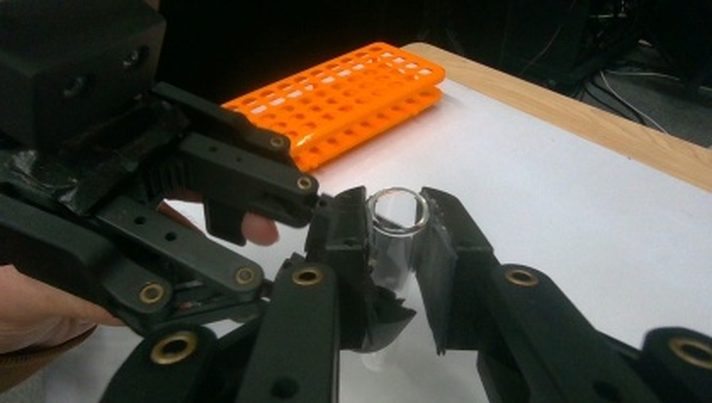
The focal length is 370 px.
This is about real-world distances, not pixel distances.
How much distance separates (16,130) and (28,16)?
0.031 meters

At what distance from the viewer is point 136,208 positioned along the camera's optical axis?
11.2 cm

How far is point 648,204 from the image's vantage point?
310mm

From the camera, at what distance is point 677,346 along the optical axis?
0.185 ft

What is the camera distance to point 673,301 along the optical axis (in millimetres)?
248

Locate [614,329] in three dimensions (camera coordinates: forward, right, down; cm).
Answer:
(24.0, 16.9, 8.3)

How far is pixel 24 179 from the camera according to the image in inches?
4.25

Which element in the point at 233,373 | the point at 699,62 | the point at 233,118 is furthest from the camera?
the point at 699,62

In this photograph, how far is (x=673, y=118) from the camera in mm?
1381

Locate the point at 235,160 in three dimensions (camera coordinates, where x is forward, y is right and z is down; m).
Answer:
(0.135, -0.044, -0.015)

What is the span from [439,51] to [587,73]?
4.319 ft

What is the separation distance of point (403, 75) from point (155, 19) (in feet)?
1.099

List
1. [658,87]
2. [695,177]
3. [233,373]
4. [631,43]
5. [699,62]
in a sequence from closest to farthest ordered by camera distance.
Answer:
[233,373], [695,177], [699,62], [658,87], [631,43]

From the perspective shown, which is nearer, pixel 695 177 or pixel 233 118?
pixel 233 118

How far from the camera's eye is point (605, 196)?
1.051 ft

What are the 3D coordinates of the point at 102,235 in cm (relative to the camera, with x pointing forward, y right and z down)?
(10.7, -7.4, 1.0)

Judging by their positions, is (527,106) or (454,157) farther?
(527,106)

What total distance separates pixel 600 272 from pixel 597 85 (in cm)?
168.5

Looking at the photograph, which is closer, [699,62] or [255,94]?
[255,94]

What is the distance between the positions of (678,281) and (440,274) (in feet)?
0.910

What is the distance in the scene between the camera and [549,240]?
0.294 metres

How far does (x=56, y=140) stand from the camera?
109mm

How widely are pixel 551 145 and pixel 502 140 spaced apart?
0.048 metres
